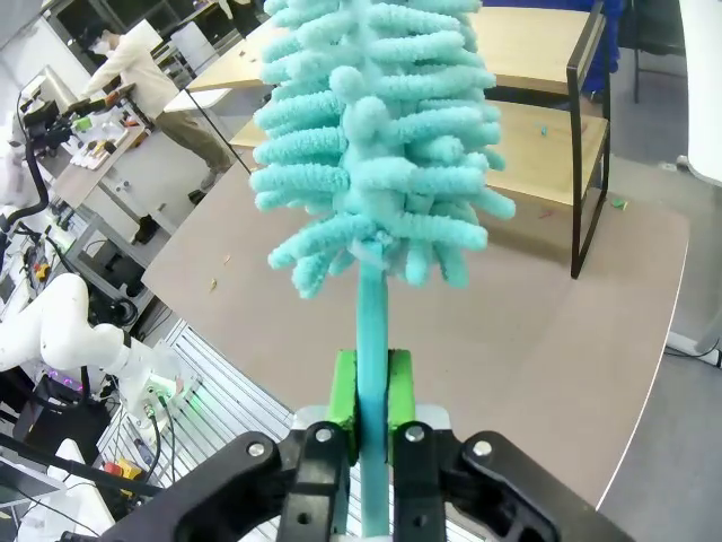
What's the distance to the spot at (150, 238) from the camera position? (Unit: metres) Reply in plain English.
About 2.97 metres.
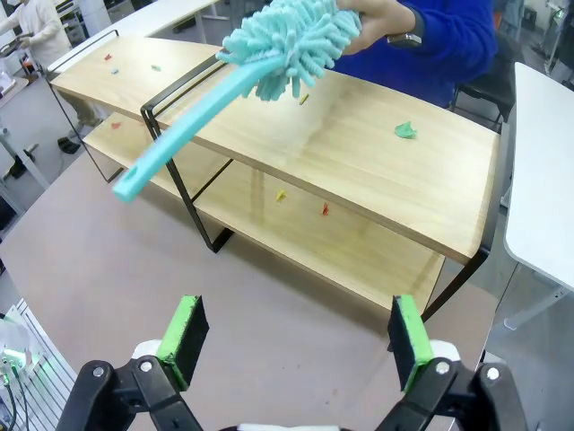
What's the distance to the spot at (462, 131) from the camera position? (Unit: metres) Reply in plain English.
About 0.33 metres.
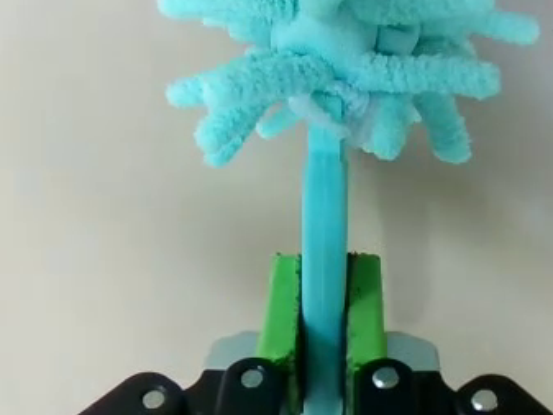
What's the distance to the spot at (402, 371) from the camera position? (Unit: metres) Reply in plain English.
About 0.10 metres.
